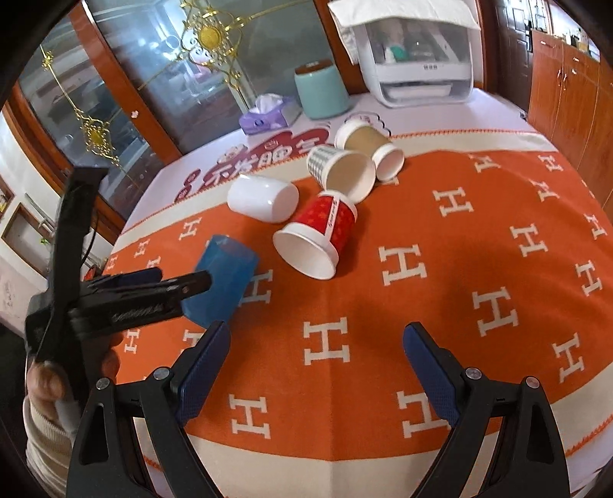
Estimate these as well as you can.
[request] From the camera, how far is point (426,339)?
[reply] Point (426,339) sits about 94 millimetres away.
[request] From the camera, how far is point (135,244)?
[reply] Point (135,244) sits about 468 millimetres away.
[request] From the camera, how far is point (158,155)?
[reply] Point (158,155) sits about 666 millimetres away.
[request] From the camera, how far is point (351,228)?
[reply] Point (351,228) sits about 253 millimetres away.
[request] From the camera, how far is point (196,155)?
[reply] Point (196,155) sits about 628 millimetres away.
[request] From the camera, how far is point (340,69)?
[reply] Point (340,69) sits about 486 millimetres away.
